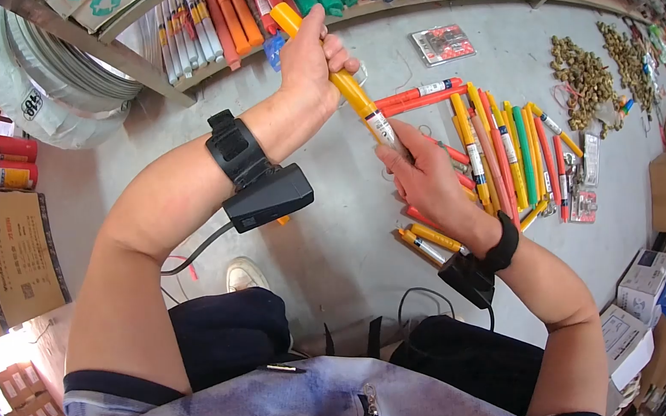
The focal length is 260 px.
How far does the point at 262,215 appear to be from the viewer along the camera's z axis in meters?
0.200

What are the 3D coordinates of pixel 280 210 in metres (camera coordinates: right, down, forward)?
(-0.042, 0.003, 0.206)

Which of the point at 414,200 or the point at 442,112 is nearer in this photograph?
the point at 414,200

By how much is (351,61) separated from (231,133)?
0.419 feet

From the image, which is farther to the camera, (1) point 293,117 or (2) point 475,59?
(2) point 475,59

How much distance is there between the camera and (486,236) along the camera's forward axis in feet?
0.711

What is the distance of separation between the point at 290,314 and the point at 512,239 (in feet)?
1.526

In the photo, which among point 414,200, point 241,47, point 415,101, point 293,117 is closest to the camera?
point 293,117

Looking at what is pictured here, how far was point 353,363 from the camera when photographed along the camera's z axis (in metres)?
0.252

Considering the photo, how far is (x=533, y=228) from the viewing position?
20.40 inches

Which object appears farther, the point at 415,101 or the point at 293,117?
the point at 415,101

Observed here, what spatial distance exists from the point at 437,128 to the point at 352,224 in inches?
10.75

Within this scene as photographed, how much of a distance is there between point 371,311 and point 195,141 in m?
0.480

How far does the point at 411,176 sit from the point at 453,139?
0.358 metres

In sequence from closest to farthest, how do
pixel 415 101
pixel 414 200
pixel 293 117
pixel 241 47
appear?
1. pixel 293 117
2. pixel 414 200
3. pixel 241 47
4. pixel 415 101

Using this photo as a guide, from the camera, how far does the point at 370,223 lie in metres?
0.522

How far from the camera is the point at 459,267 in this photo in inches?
9.66

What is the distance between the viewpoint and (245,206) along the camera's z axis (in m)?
0.191

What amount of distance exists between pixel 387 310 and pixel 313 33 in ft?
1.706

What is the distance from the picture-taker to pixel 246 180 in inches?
7.93

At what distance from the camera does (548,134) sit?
0.507 metres

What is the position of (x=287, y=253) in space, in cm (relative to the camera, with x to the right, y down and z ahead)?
(-9.3, 9.3, 52.6)

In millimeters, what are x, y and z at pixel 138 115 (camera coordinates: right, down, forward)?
(-510, -232, 516)
